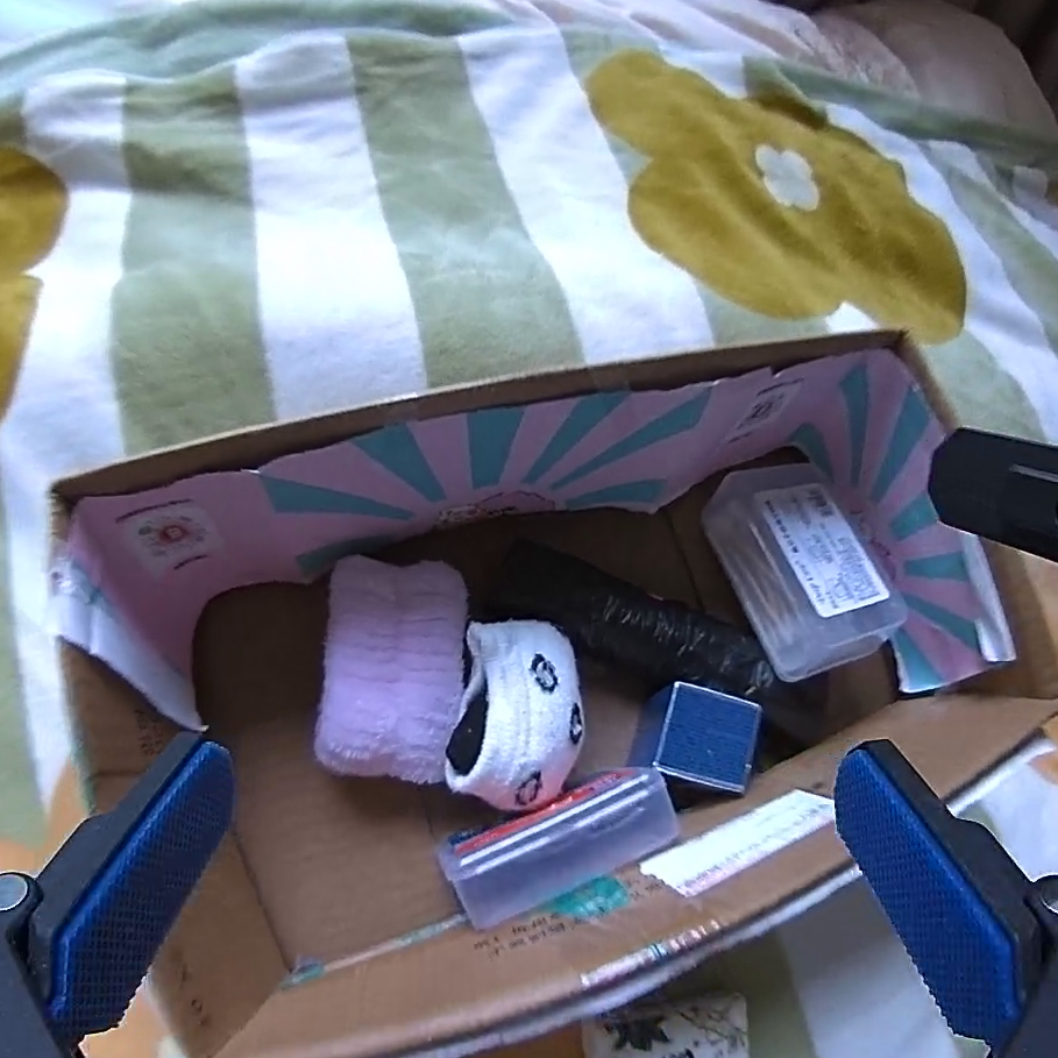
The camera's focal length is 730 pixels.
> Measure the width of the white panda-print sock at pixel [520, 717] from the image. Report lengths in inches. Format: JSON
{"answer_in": 1.6}
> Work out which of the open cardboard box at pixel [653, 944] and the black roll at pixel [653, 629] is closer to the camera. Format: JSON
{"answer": "open cardboard box"}
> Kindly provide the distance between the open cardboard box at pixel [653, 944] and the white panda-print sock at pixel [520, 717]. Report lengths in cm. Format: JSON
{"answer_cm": 8.9}
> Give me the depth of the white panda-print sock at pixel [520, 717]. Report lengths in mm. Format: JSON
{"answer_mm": 234}
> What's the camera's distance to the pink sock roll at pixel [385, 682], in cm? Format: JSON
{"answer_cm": 24.0}
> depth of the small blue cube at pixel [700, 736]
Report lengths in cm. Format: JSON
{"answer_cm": 25.5}
